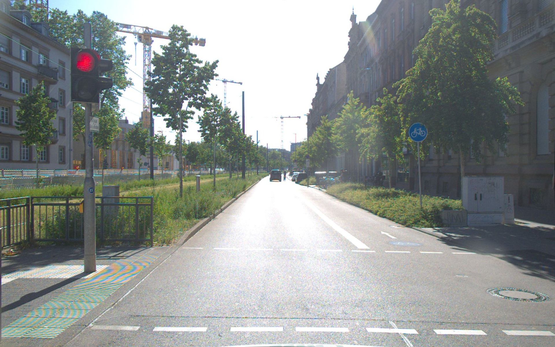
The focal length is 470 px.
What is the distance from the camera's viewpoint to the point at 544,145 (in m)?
19.1

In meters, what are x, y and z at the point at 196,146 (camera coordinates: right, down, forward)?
(-13.98, -3.73, 76.15)

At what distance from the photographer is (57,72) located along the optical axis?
51732 mm

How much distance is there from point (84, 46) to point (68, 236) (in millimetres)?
4578

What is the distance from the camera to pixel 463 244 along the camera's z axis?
1075 cm

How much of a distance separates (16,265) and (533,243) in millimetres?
10193

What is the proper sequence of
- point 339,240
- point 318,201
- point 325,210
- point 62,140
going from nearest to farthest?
point 339,240 → point 325,210 → point 318,201 → point 62,140

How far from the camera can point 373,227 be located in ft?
45.7

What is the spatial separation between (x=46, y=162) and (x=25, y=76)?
29.9 ft

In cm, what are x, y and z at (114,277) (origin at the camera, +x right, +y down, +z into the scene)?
(-240, 146, 668)

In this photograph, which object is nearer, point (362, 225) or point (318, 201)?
point (362, 225)

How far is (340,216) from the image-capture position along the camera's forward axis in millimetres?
17303

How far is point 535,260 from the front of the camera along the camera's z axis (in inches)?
337

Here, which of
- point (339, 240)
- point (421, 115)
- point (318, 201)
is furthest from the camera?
point (318, 201)

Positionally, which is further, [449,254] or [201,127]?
[201,127]

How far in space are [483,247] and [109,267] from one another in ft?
24.7

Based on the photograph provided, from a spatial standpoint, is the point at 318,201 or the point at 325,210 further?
the point at 318,201

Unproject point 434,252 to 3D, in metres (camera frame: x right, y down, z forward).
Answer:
(3.11, 1.59, 9.52)

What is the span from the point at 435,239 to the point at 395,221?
433 centimetres

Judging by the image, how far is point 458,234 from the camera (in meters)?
12.0

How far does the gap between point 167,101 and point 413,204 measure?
903 cm

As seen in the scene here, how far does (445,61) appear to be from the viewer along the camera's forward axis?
1503cm

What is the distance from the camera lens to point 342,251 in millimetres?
9320
